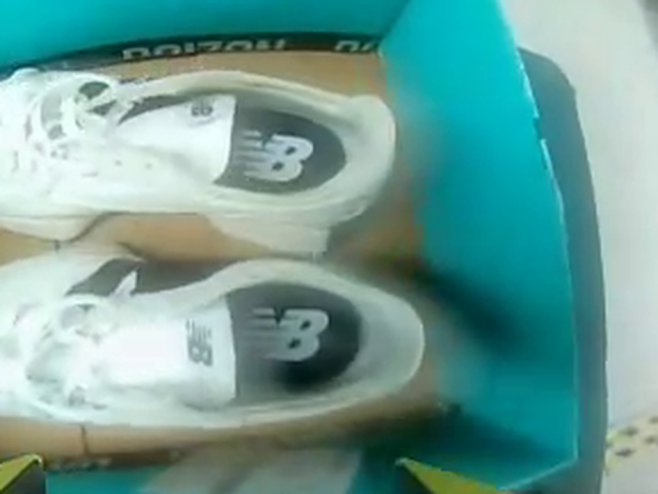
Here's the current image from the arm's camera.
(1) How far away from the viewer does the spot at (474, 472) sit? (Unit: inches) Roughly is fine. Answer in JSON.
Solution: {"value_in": 8}
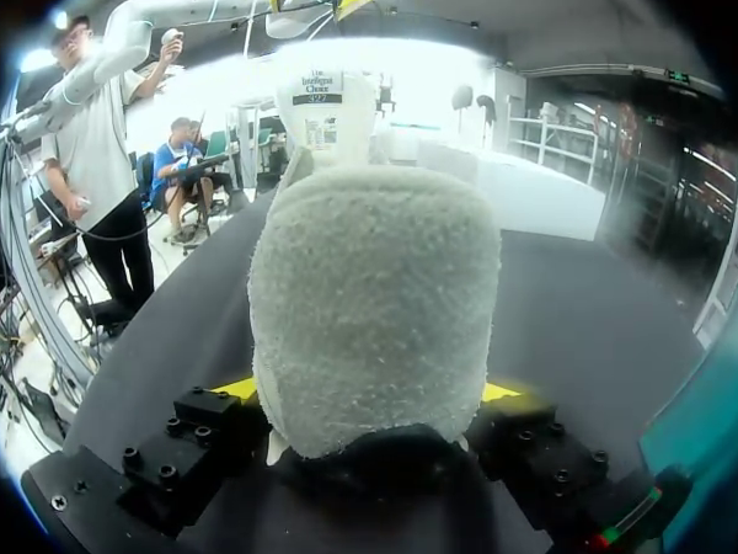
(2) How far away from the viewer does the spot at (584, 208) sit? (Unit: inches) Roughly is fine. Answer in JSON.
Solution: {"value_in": 13}
